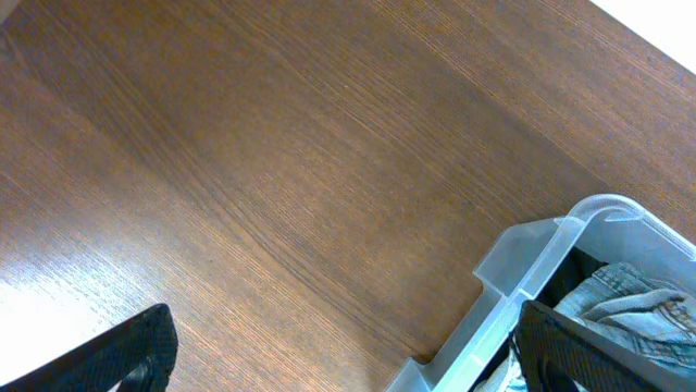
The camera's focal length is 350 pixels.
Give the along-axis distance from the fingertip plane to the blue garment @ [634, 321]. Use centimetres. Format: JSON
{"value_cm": 16}
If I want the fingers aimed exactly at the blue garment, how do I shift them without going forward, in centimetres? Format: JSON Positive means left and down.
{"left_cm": -26, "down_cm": 17}
